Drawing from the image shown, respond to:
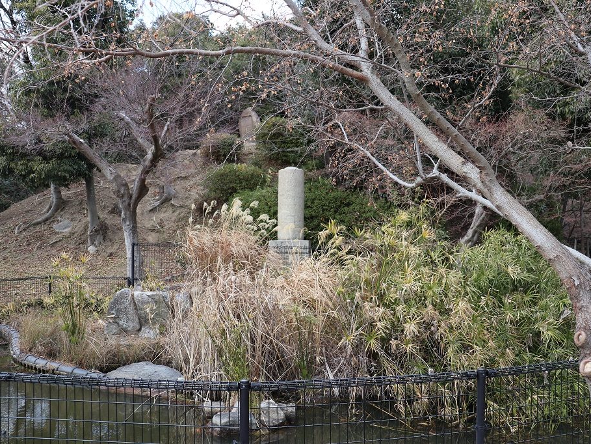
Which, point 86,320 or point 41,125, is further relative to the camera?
point 41,125

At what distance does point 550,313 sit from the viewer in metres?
6.47

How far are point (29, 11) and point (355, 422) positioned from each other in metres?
12.3

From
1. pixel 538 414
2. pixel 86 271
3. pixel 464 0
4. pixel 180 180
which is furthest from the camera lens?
pixel 180 180

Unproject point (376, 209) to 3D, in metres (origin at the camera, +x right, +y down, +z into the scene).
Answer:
(1.85, -0.29, 12.90)

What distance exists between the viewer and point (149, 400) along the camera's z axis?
249 inches

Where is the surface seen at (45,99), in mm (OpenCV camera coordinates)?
(-6427, -3139, 14565)

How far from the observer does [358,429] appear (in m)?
5.75

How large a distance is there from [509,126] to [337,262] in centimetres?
513

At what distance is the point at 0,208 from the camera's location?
20.9 m

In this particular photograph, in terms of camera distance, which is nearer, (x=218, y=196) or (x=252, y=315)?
(x=252, y=315)

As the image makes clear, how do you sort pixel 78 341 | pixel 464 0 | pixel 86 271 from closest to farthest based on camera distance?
pixel 78 341 < pixel 464 0 < pixel 86 271

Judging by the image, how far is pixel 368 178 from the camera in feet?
41.0

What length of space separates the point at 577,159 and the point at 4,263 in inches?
606

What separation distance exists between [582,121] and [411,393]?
736cm

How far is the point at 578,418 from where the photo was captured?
5.46 m

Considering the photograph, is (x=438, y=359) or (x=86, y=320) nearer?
(x=438, y=359)

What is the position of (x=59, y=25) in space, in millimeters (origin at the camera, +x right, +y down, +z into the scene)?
(-1498, -1244, 3589)

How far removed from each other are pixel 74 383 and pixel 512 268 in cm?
522

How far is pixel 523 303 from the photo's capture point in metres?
6.79

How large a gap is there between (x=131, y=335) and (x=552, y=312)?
235 inches

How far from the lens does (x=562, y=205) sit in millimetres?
14370

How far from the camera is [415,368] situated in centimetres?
617
